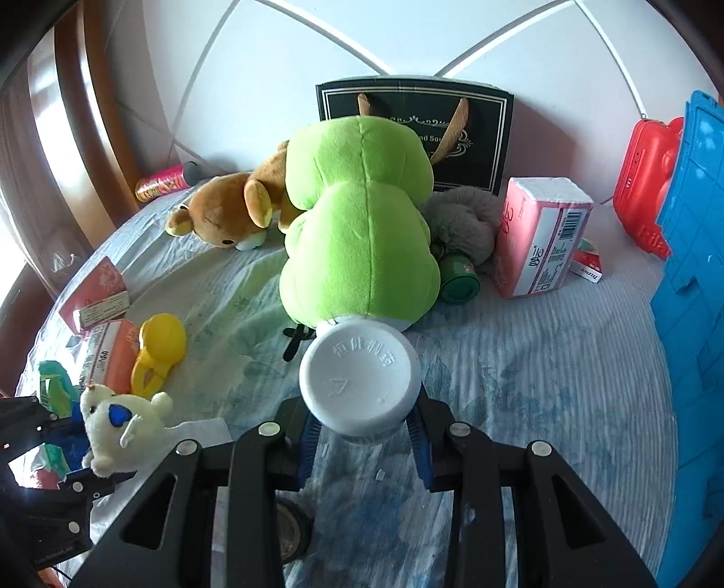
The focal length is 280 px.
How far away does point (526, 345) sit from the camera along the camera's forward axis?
0.224 meters

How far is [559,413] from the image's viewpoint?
180mm

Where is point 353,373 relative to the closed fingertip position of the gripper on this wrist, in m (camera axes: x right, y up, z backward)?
(-0.003, 0.017, 0.052)

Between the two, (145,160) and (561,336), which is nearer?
(561,336)

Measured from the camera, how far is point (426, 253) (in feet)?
0.690

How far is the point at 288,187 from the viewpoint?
238 millimetres

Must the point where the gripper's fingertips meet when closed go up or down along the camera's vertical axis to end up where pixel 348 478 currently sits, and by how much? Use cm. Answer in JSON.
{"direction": "down", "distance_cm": 8.6}

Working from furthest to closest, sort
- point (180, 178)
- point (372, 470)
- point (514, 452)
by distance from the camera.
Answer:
1. point (180, 178)
2. point (372, 470)
3. point (514, 452)

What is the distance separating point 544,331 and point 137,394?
0.394 m

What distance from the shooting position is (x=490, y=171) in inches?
13.92

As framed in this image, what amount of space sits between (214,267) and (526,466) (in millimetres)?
376

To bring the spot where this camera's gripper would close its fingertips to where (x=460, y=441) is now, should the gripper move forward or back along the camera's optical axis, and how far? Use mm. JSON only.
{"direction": "back", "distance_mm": 58}

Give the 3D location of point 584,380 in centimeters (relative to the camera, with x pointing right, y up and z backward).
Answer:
(21.1, -7.0, -19.3)

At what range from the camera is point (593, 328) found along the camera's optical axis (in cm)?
22.5

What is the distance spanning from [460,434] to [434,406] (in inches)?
0.68

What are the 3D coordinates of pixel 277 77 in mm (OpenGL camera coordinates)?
(-162, 445, -385)

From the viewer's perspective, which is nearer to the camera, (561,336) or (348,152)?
(348,152)

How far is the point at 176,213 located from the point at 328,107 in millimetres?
257

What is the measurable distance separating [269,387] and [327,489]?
3.86 inches

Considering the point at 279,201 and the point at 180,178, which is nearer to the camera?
the point at 279,201

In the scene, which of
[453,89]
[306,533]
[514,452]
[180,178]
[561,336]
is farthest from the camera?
[180,178]

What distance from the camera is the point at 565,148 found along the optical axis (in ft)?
1.197

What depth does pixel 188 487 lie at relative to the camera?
48mm

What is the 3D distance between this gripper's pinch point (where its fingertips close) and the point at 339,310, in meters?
0.071

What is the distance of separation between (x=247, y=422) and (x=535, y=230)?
28.7cm

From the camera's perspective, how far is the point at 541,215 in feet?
0.599

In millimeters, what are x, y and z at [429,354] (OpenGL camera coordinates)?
(58, -41, -231)
